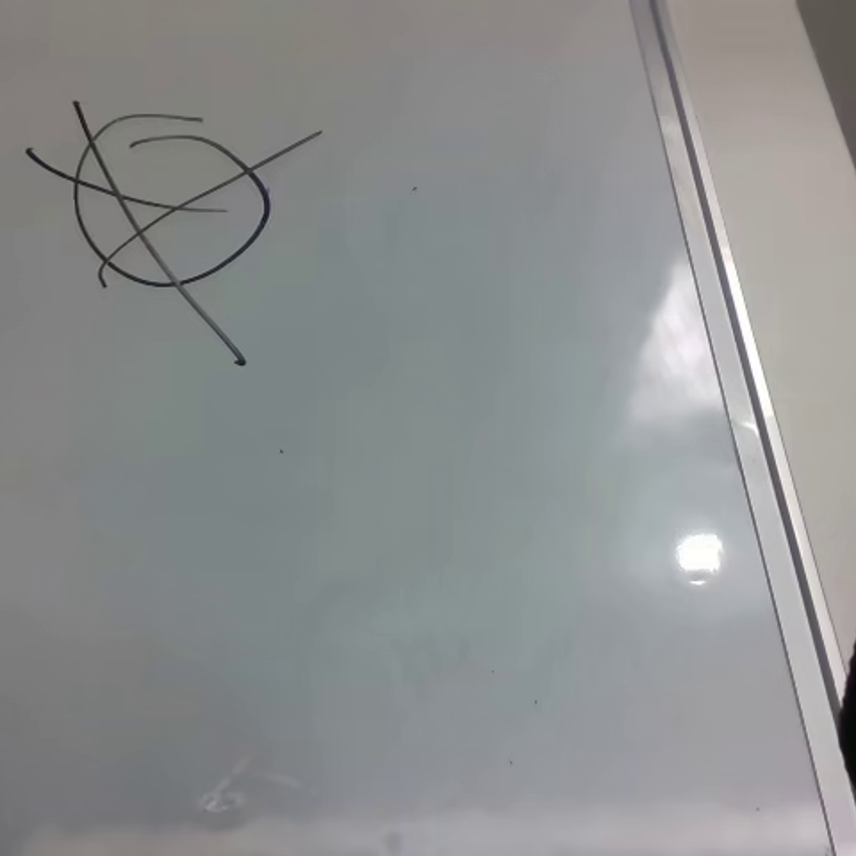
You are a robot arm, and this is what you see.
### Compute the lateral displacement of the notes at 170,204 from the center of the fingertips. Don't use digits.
left by ninety-four millimetres

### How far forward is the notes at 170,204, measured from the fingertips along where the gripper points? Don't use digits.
three hundred ninety-four millimetres

